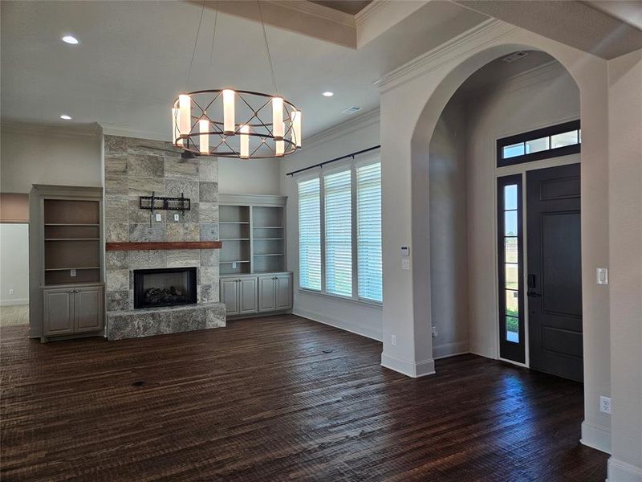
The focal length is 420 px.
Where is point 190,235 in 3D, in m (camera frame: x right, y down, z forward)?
(-2.38, -0.10, 7.61)

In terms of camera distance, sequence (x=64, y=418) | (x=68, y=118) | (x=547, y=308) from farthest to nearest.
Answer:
(x=68, y=118), (x=547, y=308), (x=64, y=418)

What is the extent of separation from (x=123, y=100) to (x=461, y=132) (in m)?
4.59

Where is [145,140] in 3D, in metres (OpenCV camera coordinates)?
(-3.04, -1.73, 7.23)

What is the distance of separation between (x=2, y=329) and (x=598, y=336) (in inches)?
349

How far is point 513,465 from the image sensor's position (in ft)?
9.25

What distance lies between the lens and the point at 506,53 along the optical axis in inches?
148

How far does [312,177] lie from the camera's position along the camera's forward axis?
788 cm

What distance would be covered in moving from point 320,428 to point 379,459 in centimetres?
65

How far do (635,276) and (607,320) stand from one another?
56 cm

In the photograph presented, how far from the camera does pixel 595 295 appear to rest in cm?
302

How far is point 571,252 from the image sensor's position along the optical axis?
4.34m

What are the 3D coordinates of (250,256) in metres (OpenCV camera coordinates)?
(-1.45, 0.32, 8.59)

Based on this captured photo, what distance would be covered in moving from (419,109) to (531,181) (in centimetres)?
154

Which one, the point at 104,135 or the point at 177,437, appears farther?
the point at 104,135

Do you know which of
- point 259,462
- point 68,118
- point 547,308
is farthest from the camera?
point 68,118

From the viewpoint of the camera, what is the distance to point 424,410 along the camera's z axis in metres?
3.71

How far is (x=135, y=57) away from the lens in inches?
172

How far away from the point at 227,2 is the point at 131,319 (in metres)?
5.17

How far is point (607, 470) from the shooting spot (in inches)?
107

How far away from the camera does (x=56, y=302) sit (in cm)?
658

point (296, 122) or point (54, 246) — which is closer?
point (296, 122)

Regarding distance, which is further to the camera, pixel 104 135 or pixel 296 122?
pixel 104 135
